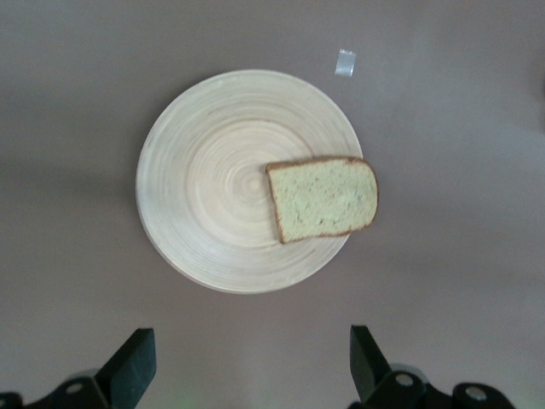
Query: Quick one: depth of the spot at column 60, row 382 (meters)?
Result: 0.53 m
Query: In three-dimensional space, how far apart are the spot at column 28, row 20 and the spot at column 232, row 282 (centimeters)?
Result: 40 cm
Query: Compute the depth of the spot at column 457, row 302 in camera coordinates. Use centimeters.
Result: 61 cm
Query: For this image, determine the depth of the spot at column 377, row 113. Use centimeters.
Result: 47 cm
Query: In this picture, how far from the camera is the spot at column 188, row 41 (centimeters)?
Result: 40 cm
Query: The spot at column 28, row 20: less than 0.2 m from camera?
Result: No
